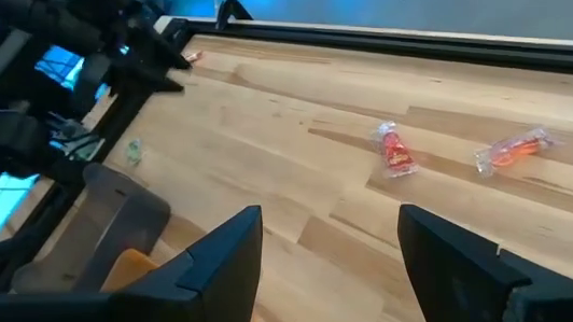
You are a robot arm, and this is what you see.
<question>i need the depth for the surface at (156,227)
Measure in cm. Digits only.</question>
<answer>50.7</answer>
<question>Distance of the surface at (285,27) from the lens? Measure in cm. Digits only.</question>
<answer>58.4</answer>
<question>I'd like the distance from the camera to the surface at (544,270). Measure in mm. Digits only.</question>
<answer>63</answer>
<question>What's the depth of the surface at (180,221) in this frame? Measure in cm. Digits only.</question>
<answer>50.8</answer>
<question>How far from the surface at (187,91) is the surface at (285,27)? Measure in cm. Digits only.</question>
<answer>21.9</answer>
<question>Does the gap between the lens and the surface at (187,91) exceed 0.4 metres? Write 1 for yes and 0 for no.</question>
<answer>1</answer>
